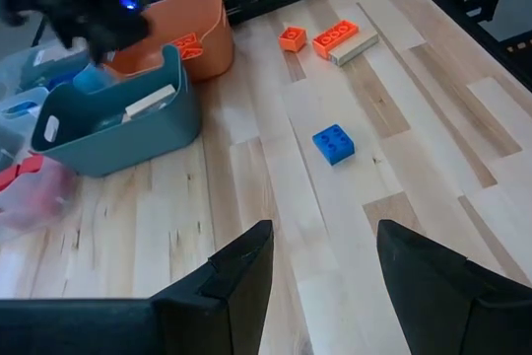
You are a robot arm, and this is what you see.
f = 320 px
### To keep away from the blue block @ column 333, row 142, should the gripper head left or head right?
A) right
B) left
B

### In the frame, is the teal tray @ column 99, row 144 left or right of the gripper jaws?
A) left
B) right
A

